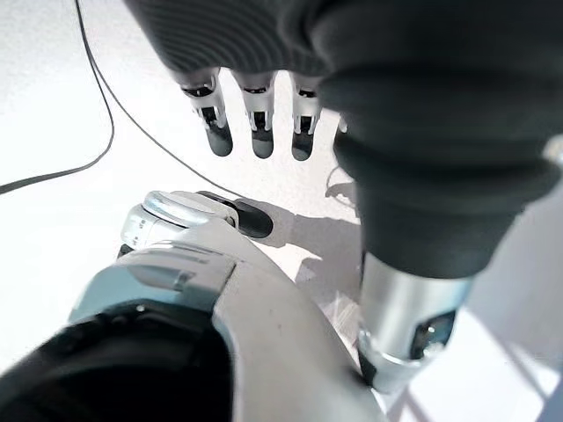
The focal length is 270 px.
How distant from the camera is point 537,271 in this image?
1.663ft

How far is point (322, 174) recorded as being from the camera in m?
0.706

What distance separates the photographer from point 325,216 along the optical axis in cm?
71.9

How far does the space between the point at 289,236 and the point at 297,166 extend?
7.18 inches

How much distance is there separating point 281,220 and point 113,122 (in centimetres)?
43.8

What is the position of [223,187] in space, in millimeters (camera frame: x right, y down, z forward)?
(-135, -112, 674)

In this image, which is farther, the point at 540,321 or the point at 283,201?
the point at 283,201

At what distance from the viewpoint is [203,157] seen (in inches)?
25.41

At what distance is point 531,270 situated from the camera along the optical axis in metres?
0.517

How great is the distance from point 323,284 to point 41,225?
67.6cm

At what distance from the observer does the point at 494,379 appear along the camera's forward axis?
1.489 feet

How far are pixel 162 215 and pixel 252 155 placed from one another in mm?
402

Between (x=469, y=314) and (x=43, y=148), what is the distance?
96.1cm

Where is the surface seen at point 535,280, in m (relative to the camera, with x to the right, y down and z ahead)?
(0.474, 0.089, 0.500)

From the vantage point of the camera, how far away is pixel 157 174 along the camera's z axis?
24.67 inches

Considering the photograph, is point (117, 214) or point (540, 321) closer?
point (540, 321)

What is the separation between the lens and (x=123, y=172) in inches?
24.21

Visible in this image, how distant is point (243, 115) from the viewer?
663mm

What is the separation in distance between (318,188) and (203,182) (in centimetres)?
29.3

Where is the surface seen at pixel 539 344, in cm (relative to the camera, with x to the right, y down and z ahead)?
(41.9, 17.8, 43.3)
